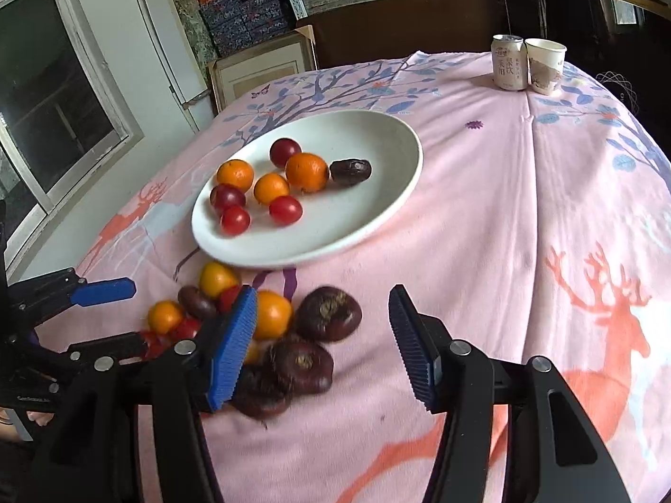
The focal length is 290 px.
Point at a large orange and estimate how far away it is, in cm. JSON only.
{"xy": [307, 173], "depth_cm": 28.7}
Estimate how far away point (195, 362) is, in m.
0.072
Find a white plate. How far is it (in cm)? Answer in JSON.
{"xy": [339, 216], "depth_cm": 27.6}
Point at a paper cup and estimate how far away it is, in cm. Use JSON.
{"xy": [545, 53], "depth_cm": 29.8}
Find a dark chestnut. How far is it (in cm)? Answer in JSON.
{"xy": [328, 314], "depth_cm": 18.8}
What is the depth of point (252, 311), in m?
0.116
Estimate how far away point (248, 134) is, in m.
0.520
